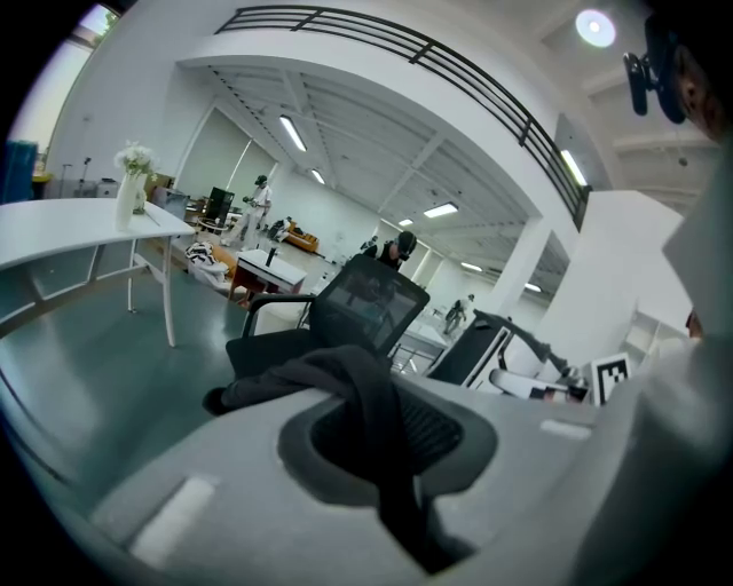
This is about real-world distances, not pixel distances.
The spot at (522, 234) and the spot at (261, 160) are 6253 millimetres apart.
Subtracting the depth of the spot at (328, 313) from that of the spot at (221, 314) gives 328 millimetres.
Looking through the camera, the spot at (286, 311) is about 1105 millimetres away.
From where the picture was taken, the spot at (329, 167) is about 3980 millimetres away.
From the spot at (328, 313) to the spot at (329, 167) it is 4733 millimetres.
From the viewpoint of this photo, the spot at (486, 354) is 1169 millimetres away.
